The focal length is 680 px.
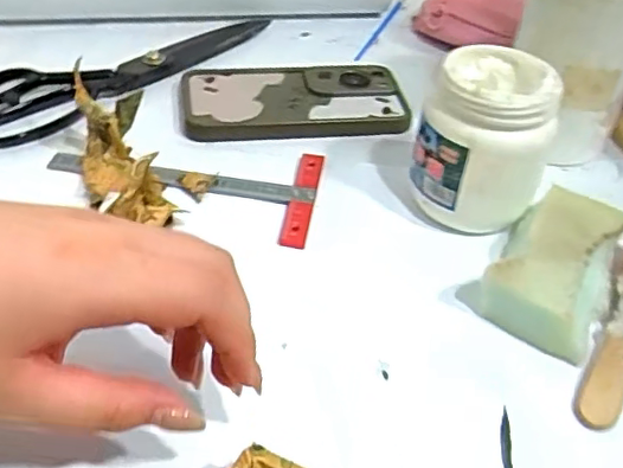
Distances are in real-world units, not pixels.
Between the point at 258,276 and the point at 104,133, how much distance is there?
133 mm

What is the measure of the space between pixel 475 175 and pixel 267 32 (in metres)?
0.279

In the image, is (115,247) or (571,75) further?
(571,75)

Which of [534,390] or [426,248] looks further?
[426,248]

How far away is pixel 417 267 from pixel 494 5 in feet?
1.041

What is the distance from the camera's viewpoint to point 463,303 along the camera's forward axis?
1.218 feet

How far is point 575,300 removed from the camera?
34.2 centimetres

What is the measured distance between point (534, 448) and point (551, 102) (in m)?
0.180

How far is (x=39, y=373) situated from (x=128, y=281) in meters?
0.041

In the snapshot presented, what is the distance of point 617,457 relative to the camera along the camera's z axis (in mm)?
311

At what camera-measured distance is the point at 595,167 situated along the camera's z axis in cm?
48.1

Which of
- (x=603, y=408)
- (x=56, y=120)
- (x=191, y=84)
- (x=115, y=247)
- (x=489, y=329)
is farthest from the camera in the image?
(x=191, y=84)

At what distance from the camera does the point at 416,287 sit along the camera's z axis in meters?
0.376

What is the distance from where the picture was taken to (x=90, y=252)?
0.229m

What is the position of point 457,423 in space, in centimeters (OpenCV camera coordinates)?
(6.8, 8.8, 31.6)

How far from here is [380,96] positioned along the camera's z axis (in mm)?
501

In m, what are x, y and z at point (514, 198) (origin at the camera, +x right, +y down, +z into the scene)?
(0.118, -0.021, 0.392)

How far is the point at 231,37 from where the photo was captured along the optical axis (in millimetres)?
558

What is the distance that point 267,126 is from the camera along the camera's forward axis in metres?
0.471

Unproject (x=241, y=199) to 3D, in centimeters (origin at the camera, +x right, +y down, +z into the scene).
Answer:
(-4.4, -2.1, 42.1)

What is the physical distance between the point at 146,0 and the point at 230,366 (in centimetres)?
40.2

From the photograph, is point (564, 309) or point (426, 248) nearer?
point (564, 309)

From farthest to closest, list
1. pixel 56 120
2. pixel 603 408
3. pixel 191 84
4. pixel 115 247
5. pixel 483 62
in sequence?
pixel 191 84
pixel 56 120
pixel 483 62
pixel 603 408
pixel 115 247
